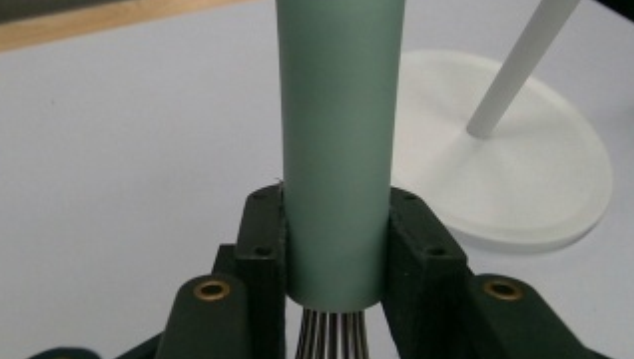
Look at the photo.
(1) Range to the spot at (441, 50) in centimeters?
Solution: 42.5 cm
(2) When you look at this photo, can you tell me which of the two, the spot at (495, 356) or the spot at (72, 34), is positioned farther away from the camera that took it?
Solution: The spot at (72, 34)
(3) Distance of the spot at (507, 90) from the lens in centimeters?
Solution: 31.8 cm
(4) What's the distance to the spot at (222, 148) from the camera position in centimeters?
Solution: 31.5 cm
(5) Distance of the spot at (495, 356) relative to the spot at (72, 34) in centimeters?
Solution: 45.5 cm
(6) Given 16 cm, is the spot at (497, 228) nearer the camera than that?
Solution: No
